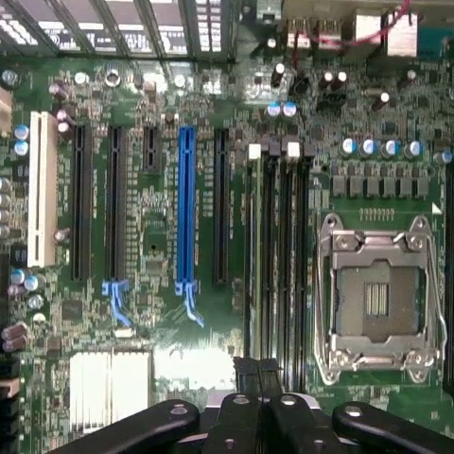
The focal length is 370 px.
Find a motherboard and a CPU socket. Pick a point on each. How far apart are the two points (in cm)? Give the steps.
Motherboard: at (155, 245), depth ~ 22.2 cm
CPU socket: at (378, 298), depth ~ 22.7 cm
Gap in the image plane ~ 13.9 cm
Depth gap = 22.7 - 22.2 = 0.5 cm
Total distance = sqrt(gap in the image plane**2 + depth gap**2) = sqrt(13.9**2 + 0.5**2) = 13.9 cm
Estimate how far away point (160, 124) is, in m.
0.223
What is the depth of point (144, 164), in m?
0.214
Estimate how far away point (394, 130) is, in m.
0.229
